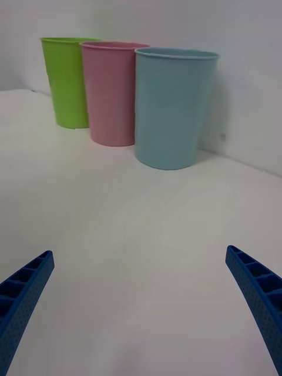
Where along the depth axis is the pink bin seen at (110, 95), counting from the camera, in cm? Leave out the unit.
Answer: 52.2
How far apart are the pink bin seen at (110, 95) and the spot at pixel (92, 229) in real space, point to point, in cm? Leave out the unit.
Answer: 32.1
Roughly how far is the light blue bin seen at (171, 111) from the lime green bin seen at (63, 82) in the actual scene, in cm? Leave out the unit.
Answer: 34.2
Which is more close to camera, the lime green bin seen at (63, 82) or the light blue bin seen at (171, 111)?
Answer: light blue bin
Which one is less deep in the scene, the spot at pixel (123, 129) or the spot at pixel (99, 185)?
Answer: spot at pixel (99, 185)
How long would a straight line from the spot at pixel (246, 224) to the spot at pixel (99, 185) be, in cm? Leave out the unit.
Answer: 27.1
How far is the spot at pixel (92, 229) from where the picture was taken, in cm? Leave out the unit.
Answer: 35.7
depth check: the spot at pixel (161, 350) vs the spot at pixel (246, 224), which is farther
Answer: spot at pixel (246, 224)
